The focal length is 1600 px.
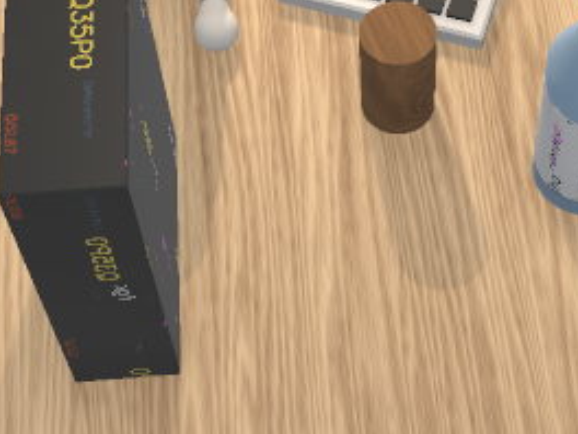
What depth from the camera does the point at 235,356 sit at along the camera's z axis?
88.4 centimetres

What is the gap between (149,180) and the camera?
31.36 inches

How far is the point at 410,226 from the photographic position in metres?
0.917

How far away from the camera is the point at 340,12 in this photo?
0.987m

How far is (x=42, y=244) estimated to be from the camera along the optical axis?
0.748 m

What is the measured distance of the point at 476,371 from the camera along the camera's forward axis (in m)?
0.870
